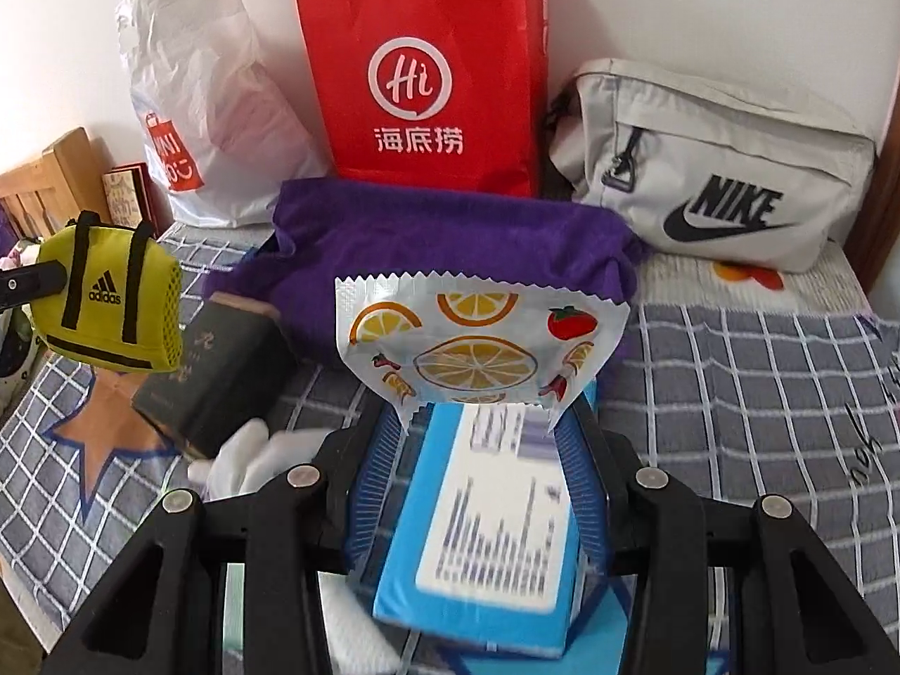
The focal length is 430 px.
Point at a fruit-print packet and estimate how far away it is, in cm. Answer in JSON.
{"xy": [420, 337], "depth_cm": 9.0}
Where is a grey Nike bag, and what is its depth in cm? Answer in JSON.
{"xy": [709, 169], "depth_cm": 34.2}
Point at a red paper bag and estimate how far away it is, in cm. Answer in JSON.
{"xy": [427, 55], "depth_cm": 35.2}
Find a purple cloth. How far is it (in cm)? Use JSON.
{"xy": [334, 229], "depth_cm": 45.2}
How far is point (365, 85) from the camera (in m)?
0.387
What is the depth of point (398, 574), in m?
0.165
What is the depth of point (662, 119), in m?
0.343
